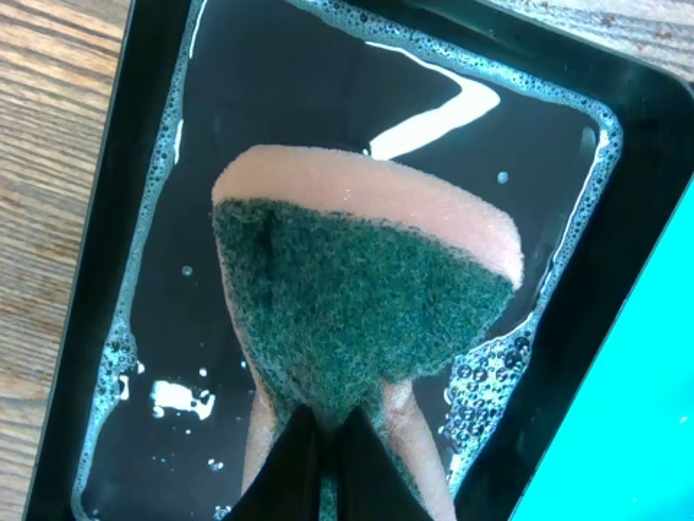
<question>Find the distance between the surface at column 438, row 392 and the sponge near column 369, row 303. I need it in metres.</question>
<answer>Estimated: 0.141 m.</answer>
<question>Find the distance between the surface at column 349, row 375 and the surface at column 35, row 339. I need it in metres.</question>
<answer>Estimated: 0.182 m.</answer>
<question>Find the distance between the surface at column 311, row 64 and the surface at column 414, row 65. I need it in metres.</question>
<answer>Estimated: 0.039 m.</answer>
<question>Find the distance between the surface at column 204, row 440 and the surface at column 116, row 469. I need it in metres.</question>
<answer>Estimated: 0.044 m.</answer>
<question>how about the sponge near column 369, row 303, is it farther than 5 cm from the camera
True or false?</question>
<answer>True.</answer>
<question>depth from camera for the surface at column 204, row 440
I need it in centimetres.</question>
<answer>The surface at column 204, row 440 sits about 21.4 cm away.</answer>
